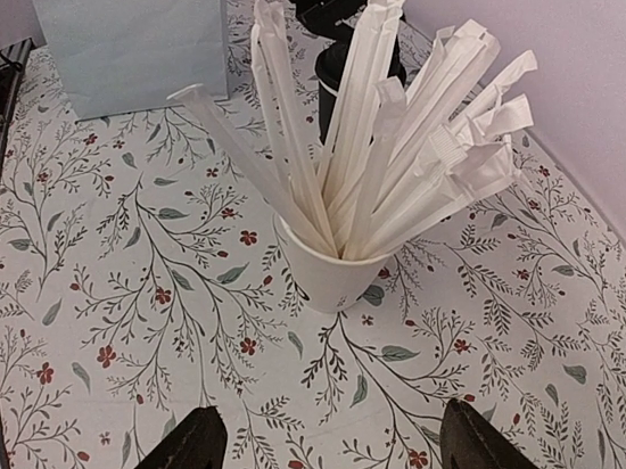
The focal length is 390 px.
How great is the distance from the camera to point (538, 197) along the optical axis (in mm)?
424

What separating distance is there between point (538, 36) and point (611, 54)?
120 mm

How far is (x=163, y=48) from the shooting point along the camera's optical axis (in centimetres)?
38.6

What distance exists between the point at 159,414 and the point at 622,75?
2.006 feet

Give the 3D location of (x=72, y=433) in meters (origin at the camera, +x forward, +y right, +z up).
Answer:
(0.243, -0.194, -0.159)

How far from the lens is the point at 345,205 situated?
251mm

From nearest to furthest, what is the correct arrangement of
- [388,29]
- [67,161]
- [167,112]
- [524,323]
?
1. [388,29]
2. [524,323]
3. [67,161]
4. [167,112]

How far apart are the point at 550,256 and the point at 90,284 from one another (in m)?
0.472

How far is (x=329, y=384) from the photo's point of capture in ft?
0.951

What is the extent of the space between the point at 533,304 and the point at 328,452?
0.242 meters

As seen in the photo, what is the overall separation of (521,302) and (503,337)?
4.7 centimetres

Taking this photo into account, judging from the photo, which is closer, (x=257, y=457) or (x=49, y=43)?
(x=257, y=457)

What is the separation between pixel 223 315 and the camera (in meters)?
0.315

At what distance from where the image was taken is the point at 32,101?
460mm

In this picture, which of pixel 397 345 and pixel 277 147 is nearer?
pixel 277 147

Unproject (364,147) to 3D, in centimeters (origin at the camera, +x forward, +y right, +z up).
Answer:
(24.4, 3.3, 5.6)

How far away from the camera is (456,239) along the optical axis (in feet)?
1.239

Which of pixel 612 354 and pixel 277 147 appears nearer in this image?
pixel 277 147

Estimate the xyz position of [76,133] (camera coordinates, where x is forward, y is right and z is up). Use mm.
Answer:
(425, -305, 128)

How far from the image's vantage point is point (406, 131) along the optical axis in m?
0.224

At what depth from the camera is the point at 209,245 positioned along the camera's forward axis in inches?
13.85

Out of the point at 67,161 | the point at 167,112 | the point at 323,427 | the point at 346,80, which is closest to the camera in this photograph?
the point at 346,80

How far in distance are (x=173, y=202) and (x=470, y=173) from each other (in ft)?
1.037
